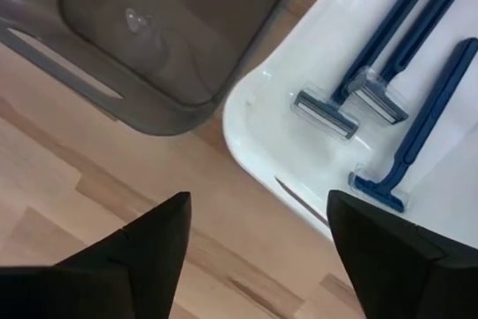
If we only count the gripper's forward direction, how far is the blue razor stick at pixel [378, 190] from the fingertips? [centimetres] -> Close to 7.1 centimetres.
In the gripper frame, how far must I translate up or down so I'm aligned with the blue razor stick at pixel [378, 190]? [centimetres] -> It's 2.8 centimetres down in the gripper's frame.
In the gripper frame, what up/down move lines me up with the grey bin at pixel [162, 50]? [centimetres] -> It's 5.6 centimetres up in the gripper's frame.
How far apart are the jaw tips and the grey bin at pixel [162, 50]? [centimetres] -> Roughly 13.2 centimetres.
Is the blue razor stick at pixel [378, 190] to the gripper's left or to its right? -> My answer: right.
